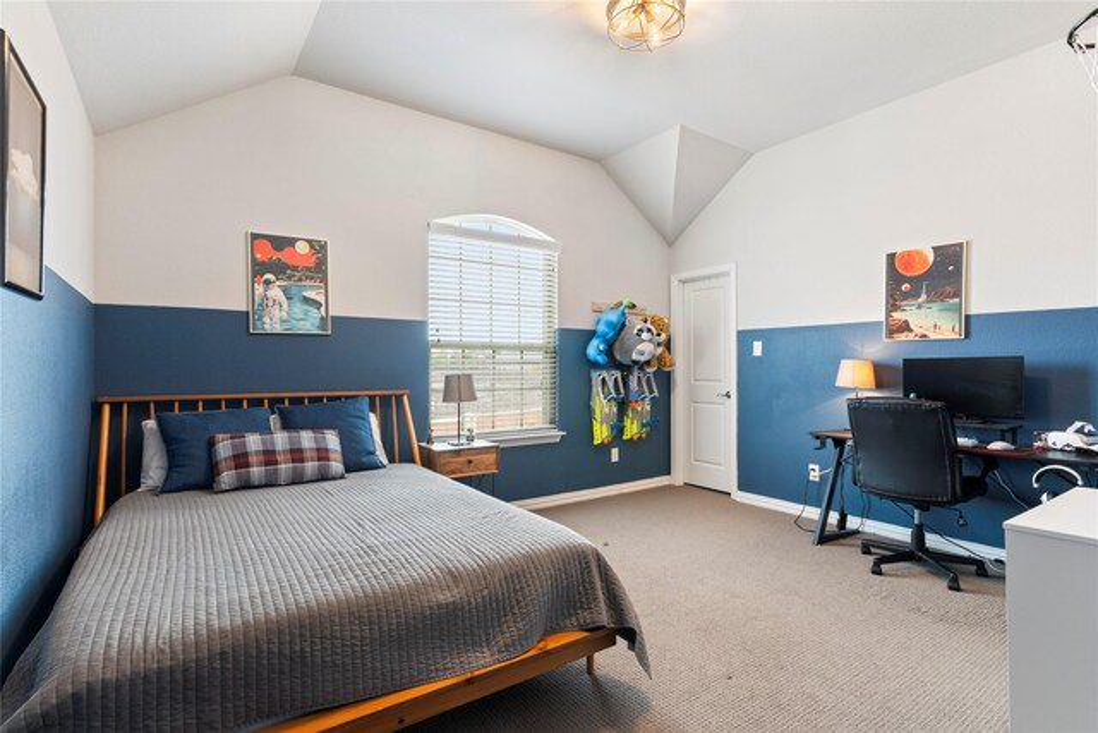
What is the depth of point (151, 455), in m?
2.727
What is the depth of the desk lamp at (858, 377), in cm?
365.4
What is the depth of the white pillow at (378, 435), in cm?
334.7
